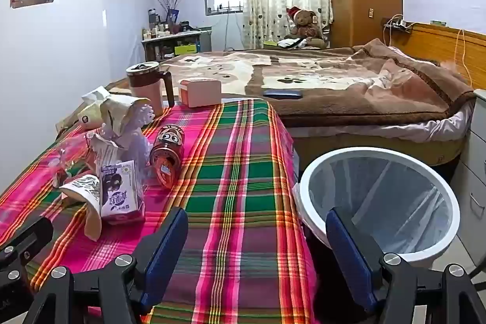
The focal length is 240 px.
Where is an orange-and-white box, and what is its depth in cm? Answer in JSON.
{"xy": [198, 91], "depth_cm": 58.2}
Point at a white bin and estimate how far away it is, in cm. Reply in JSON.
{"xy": [396, 199], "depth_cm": 37.1}
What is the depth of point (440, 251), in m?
0.188
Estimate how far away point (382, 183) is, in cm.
39.1
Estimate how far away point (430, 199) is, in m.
0.306
